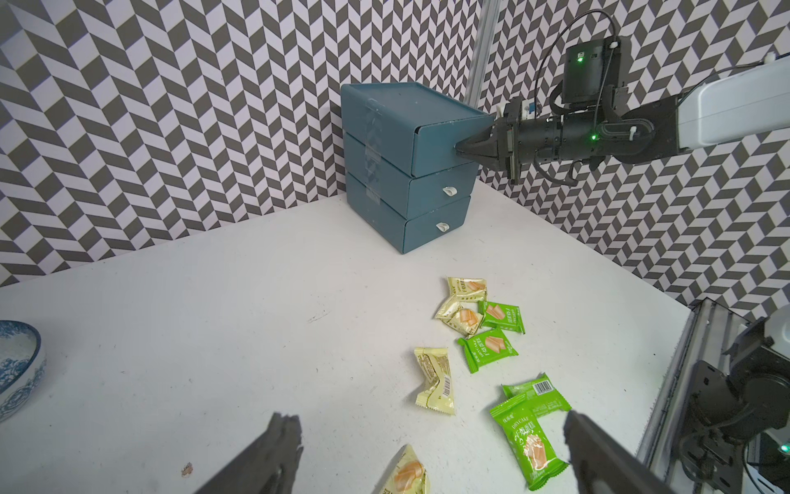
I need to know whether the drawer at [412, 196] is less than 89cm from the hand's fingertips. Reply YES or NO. YES
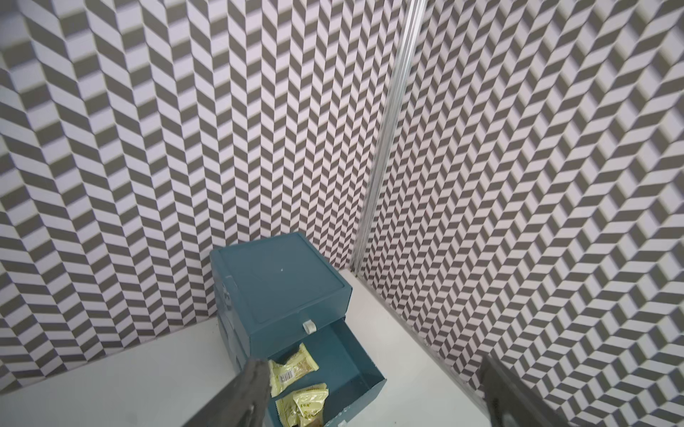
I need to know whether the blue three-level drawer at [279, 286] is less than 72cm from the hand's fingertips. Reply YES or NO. YES
